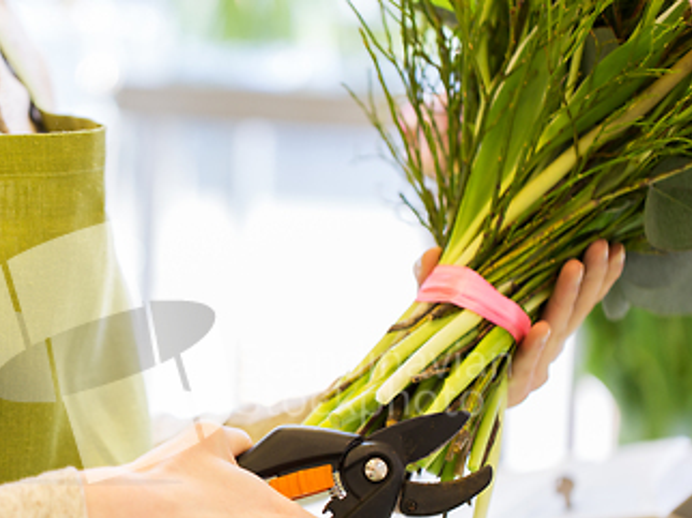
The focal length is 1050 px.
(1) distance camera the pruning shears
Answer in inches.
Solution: 20.5
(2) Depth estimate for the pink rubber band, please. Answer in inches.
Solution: 23.9
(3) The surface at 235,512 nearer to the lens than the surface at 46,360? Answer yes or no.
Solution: yes
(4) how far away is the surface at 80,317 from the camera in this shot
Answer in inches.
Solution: 22.6
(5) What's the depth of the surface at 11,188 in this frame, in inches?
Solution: 21.4
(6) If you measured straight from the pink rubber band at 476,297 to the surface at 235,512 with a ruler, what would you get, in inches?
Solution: 8.7
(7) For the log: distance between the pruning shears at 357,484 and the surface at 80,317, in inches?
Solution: 7.0
